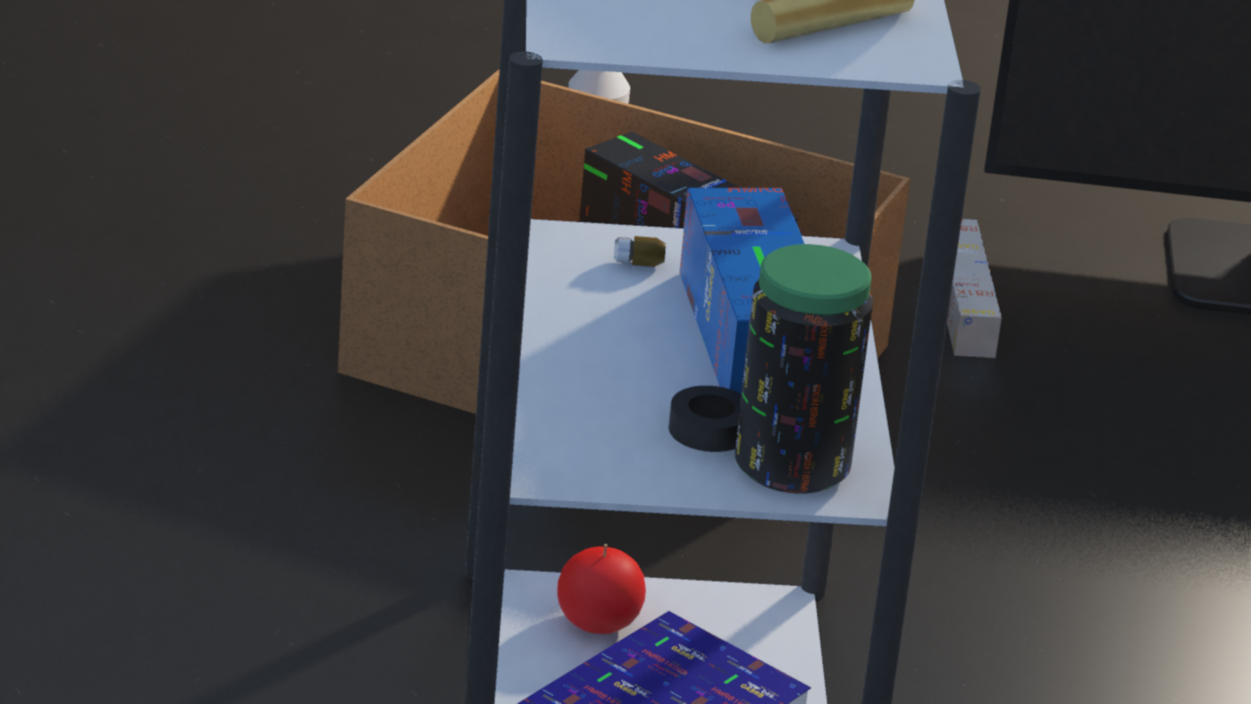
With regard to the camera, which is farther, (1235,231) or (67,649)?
(1235,231)

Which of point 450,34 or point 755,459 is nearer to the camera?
point 755,459

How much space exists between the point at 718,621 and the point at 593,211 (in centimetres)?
49.8

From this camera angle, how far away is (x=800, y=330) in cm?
222.1

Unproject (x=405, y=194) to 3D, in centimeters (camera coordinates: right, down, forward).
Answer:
(-19.2, -13.8, 302.6)

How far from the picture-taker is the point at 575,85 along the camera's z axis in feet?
10.910

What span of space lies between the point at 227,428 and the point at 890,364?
1.974ft

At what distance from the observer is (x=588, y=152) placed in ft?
9.997

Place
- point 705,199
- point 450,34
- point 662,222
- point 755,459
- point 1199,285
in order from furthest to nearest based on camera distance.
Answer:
1. point 450,34
2. point 1199,285
3. point 662,222
4. point 705,199
5. point 755,459

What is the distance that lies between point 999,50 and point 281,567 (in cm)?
127.2

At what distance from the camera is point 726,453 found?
2326mm

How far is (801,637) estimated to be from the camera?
8.863 feet

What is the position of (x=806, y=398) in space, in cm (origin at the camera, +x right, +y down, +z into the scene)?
(11.7, 3.0, 224.6)

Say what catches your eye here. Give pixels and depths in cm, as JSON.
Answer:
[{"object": "box", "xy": [973, 298], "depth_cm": 312.3}, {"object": "jar", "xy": [804, 368], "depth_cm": 223.4}]

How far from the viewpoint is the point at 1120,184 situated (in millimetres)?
3264

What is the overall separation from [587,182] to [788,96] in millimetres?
550

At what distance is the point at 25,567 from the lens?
2709 mm

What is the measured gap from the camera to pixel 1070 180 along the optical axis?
326.6 cm
